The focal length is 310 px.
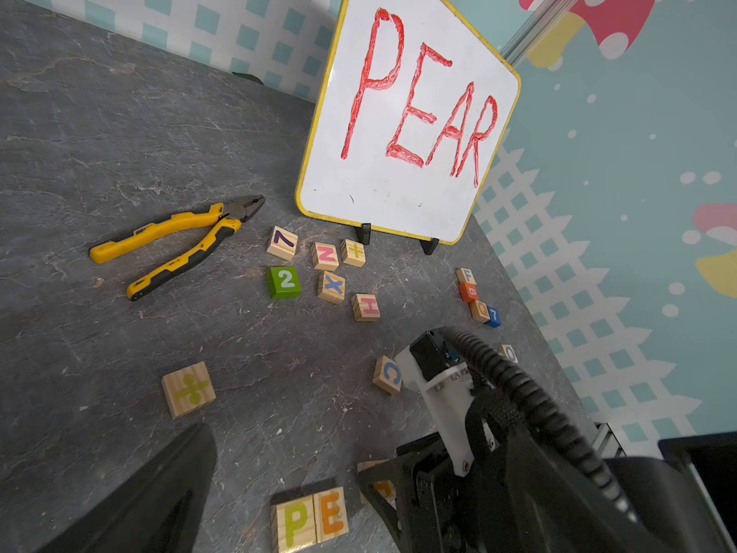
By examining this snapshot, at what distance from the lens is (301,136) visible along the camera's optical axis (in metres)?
0.500

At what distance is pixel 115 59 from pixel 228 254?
0.270 metres

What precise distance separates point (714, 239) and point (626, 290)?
0.452 ft

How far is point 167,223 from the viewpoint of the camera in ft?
0.921

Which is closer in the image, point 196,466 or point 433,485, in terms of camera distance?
point 196,466

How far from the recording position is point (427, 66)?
39.7cm

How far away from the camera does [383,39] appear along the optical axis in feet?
1.141

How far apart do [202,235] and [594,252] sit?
70.4cm

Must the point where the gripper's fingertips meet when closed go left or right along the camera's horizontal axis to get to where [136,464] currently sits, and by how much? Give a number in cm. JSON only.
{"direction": "left", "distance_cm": 15.4}

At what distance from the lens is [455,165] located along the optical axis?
50.4cm

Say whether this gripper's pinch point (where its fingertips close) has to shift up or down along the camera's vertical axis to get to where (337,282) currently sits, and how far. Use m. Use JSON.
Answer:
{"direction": "up", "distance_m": 0.042}

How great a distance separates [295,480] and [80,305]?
0.700ft

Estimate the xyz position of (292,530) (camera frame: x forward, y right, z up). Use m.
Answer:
(0.234, -0.057, -0.178)

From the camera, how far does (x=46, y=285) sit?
0.220 meters

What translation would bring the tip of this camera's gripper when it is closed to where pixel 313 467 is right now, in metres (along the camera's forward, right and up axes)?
(0.178, -0.045, -0.109)

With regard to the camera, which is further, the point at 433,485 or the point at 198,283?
the point at 198,283

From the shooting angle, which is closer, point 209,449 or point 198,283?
point 209,449

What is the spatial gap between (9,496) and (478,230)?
30.34 inches

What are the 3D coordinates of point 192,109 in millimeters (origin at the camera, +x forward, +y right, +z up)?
(386, -228, 202)

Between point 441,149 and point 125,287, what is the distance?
0.428m

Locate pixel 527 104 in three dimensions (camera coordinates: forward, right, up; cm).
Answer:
(71.3, 36.3, 37.1)

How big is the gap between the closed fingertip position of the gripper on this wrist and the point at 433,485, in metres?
0.151

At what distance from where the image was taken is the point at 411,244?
0.538m

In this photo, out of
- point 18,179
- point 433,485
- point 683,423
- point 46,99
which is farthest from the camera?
point 683,423

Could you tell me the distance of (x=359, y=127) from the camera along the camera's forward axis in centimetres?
37.6

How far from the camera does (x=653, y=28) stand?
0.556 metres

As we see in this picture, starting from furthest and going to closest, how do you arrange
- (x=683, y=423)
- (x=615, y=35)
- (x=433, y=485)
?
(x=615, y=35)
(x=683, y=423)
(x=433, y=485)
